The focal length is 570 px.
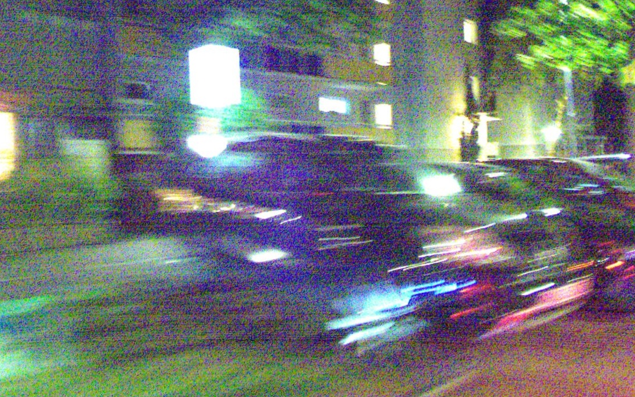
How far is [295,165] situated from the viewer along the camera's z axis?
590 cm

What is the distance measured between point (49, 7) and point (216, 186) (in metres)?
2.93

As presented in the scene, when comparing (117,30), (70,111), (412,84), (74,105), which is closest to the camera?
(70,111)

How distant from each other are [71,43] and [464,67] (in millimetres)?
19952

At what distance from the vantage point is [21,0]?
307 cm

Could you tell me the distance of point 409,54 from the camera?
26.7 m

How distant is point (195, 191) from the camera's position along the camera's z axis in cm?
603

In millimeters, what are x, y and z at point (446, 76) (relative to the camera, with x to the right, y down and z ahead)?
(5923, -5474, 27383)

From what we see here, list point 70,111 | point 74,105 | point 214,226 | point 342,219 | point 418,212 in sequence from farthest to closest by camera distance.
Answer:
point 74,105
point 70,111
point 214,226
point 342,219
point 418,212

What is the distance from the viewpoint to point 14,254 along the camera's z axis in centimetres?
845

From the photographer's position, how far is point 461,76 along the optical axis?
28423 millimetres

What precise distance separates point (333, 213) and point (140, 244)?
581 centimetres

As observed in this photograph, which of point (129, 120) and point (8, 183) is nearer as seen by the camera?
point (8, 183)

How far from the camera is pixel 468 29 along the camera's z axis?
95.8 ft

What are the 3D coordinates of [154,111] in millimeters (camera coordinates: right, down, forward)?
(-3639, -1872, 12441)

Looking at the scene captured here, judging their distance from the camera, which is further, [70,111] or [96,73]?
[96,73]

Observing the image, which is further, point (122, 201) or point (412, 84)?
point (412, 84)

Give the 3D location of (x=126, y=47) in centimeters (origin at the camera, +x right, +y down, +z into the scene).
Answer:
(-567, -429, 1625)

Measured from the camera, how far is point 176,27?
13.4 meters

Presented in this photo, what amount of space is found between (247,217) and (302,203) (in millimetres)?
853

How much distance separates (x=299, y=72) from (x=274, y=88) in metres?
1.40

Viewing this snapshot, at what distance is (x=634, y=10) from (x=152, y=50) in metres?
10.6

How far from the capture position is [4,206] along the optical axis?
8514 mm
